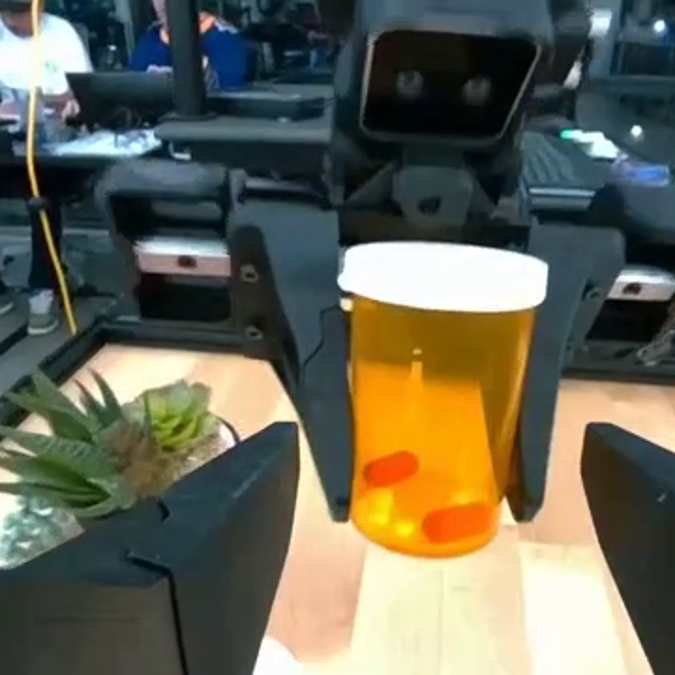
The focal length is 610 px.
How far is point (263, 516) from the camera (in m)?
0.09
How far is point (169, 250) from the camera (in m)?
0.18
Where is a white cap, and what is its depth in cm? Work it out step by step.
Location: (441, 278)
Opposite edges: (342, 270), (546, 284)
Span in the image = sqrt((546 - 342)**2 + (284 - 270)**2) = 204 px
Real span ~ 4.4 cm
Distance = focal length * real span / span in the image = 610 * 4.4 / 204 = 13.2 cm
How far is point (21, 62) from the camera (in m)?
2.18
